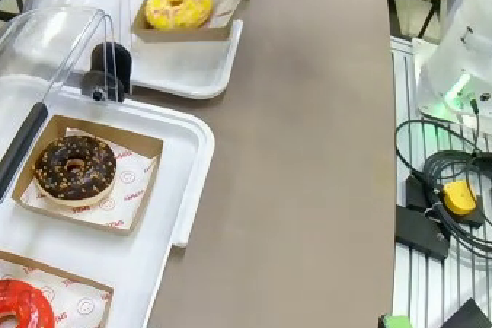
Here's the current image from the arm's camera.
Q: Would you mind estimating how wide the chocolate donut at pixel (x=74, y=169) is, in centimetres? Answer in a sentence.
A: The width of the chocolate donut at pixel (x=74, y=169) is 9.2 centimetres.
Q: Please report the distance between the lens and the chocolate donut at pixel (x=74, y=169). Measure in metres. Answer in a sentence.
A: The chocolate donut at pixel (x=74, y=169) has a depth from the camera of 0.591 metres.
